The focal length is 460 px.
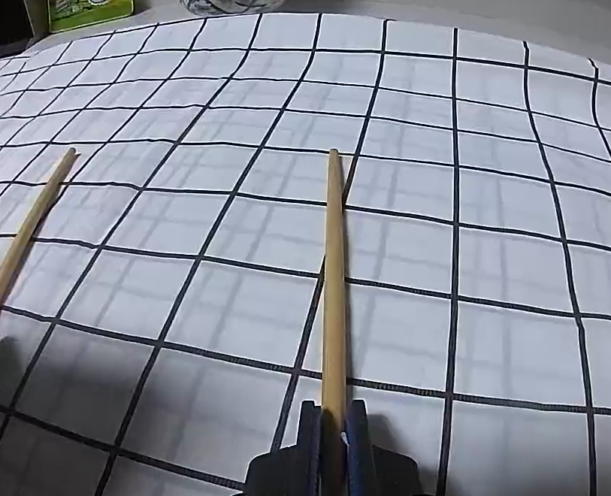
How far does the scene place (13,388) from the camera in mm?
135

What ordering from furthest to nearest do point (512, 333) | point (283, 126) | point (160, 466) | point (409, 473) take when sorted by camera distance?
point (283, 126) > point (512, 333) > point (160, 466) > point (409, 473)

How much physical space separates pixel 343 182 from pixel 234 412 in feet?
0.37

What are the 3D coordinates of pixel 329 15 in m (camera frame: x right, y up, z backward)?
(0.015, 0.166, -0.299)

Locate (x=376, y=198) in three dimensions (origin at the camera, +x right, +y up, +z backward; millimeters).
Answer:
(30, 21, -193)

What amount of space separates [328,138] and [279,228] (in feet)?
0.23

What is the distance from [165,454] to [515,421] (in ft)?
0.34

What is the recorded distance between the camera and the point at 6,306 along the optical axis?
16.2 cm

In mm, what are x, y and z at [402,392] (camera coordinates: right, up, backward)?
(29, -42, -130)

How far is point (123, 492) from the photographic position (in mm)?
110

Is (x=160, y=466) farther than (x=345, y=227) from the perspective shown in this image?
No

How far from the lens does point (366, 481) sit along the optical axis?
78 mm

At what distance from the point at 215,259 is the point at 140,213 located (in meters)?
0.05

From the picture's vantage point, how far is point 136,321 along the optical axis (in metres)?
0.15

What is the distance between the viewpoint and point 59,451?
119 mm

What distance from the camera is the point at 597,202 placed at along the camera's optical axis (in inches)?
7.41

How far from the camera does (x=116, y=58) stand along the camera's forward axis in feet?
1.07

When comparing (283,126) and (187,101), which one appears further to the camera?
(187,101)

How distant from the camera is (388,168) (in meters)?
0.21

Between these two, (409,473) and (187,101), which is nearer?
(409,473)

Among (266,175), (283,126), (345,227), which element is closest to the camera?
(345,227)

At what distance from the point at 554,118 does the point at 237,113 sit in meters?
0.19

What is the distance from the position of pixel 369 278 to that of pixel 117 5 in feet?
1.58
